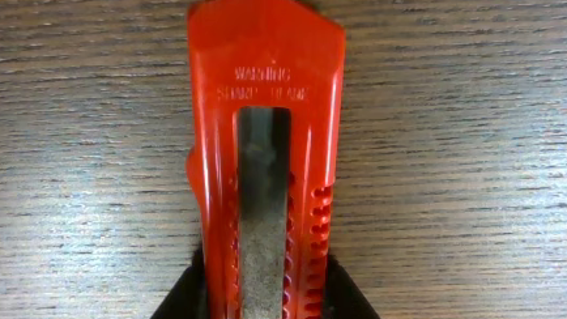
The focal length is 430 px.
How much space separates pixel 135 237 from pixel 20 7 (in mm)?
51

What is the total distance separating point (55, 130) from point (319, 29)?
0.054 meters

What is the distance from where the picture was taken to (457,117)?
0.078 m

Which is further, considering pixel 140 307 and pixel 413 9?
pixel 140 307

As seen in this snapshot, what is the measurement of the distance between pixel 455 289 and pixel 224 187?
6.2 centimetres

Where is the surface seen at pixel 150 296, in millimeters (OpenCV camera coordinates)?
(-32, 32, 102)

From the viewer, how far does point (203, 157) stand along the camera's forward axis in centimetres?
7.0

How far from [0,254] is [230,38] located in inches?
3.05

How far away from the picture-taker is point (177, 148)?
8.2 cm

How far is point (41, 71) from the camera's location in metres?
0.074

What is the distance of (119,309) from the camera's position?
10.4cm

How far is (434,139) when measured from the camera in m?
0.081

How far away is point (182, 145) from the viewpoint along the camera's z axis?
0.267 feet

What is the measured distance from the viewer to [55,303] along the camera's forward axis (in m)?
0.103

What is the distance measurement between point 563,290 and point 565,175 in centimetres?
3.2

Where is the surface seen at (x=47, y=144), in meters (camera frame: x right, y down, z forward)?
(-0.046, -0.003, 0.081)

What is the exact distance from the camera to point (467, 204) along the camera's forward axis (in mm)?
88

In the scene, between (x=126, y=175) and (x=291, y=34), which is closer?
(x=291, y=34)

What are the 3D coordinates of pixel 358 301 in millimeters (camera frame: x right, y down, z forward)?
(13, 25, 76)

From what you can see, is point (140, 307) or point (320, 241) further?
point (140, 307)
